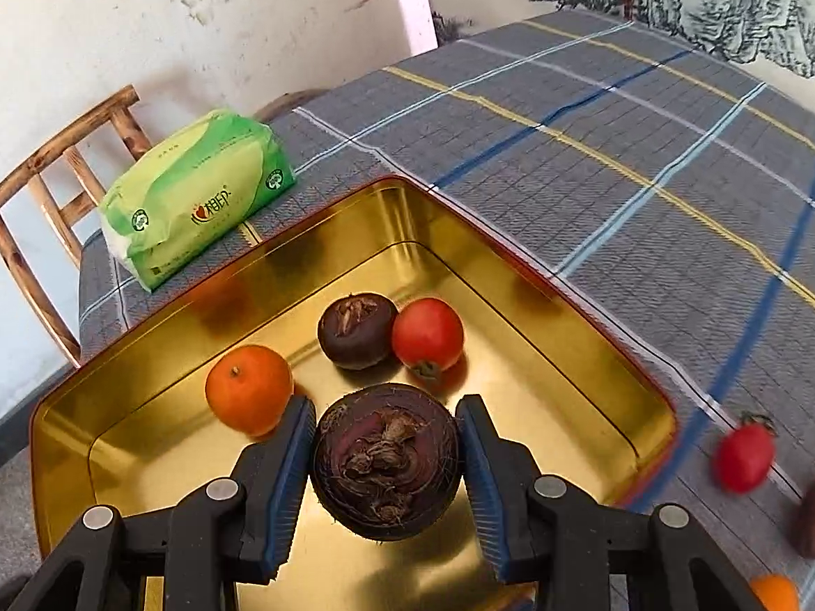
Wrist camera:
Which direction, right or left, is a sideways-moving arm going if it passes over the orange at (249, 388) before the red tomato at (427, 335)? Right.
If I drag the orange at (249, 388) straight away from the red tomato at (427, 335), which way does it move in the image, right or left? Left.
